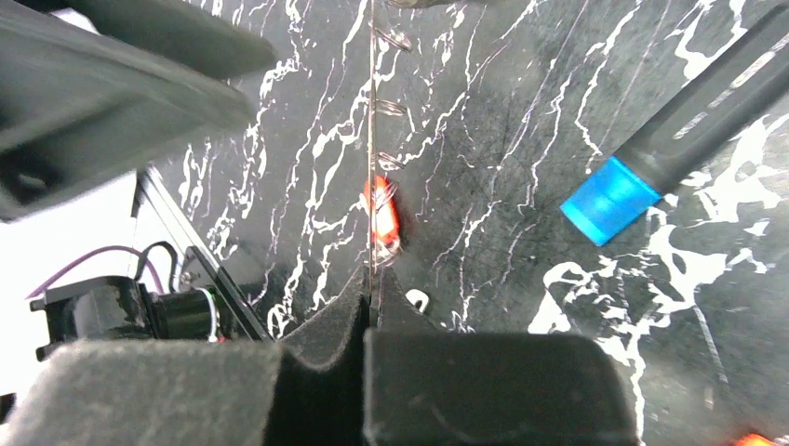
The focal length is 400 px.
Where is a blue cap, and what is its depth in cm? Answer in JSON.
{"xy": [612, 199], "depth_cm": 17.3}
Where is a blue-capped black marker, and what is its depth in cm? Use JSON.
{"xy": [741, 84], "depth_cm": 14.6}
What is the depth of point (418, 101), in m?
0.261
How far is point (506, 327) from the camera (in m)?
0.222
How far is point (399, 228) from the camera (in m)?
0.273
